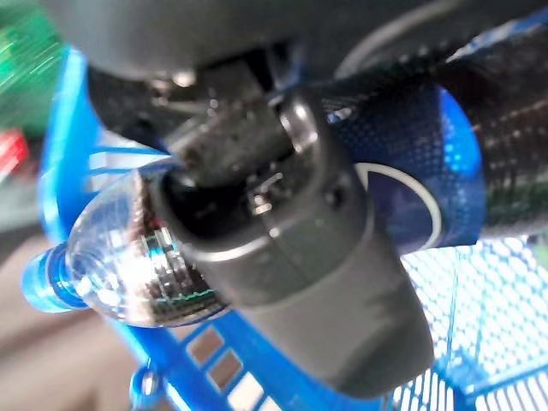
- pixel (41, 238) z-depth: 55.9 cm.
